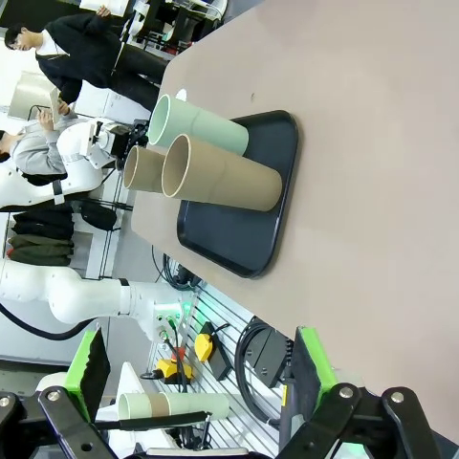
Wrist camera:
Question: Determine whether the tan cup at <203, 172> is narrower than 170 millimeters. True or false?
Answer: true

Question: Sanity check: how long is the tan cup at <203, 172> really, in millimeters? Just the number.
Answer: 172

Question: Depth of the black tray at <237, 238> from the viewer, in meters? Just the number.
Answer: 0.579

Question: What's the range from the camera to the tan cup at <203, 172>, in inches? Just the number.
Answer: 16.7

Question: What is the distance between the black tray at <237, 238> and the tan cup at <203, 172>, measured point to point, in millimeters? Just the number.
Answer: 186

